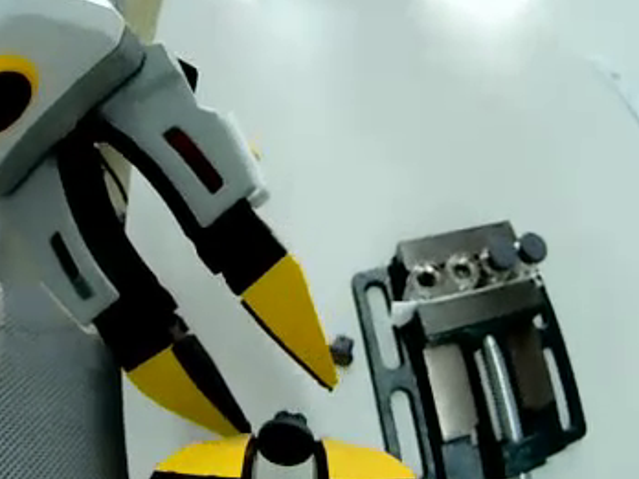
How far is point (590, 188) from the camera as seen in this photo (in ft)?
0.979

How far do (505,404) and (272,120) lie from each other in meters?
0.309

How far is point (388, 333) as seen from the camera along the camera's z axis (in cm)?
25.1

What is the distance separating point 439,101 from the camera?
36.0cm

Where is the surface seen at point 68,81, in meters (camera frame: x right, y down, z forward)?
(-0.067, -0.045, 0.085)

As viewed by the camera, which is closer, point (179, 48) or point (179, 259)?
point (179, 259)

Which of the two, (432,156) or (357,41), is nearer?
(432,156)

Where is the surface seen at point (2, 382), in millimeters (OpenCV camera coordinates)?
(-216, 99, 189)

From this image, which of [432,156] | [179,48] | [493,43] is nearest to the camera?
[432,156]

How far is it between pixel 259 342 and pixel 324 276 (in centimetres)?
6.5

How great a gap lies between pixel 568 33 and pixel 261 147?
493 mm

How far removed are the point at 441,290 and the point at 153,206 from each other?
24.7 centimetres

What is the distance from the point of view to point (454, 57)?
1.308ft

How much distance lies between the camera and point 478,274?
0.214 meters

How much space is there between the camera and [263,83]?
0.393 m

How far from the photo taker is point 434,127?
0.342m

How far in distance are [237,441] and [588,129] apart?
1.415ft

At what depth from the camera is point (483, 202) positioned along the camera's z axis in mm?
298

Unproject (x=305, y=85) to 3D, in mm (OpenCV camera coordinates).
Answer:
(-11, -161, 385)

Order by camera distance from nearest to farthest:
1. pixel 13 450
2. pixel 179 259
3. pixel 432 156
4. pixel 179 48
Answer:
pixel 13 450 → pixel 179 259 → pixel 432 156 → pixel 179 48

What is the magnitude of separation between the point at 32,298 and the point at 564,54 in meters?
0.652

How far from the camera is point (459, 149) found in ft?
1.073

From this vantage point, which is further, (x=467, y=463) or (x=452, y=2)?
(x=452, y=2)
